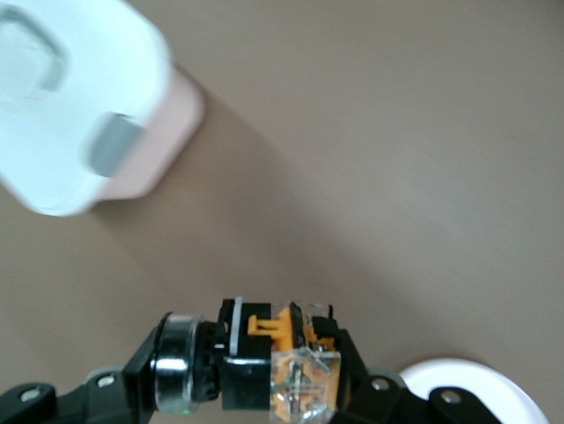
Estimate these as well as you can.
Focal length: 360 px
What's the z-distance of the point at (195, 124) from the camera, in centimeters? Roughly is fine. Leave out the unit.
49
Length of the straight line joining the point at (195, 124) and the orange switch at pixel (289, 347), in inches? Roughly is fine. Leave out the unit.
17
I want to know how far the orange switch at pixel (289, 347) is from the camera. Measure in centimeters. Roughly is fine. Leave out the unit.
12
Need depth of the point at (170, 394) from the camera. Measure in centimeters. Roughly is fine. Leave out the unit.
12
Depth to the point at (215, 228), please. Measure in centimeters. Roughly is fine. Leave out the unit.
49
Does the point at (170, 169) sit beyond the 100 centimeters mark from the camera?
no
